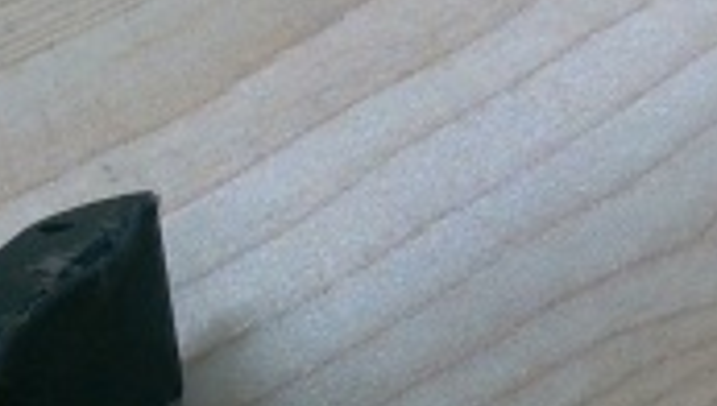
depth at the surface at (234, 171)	11.4 centimeters
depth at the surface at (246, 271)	10.8 centimeters
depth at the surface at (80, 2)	12.9 centimeters
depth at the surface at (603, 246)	10.4 centimeters
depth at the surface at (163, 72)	12.2 centimeters
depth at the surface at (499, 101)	11.5 centimeters
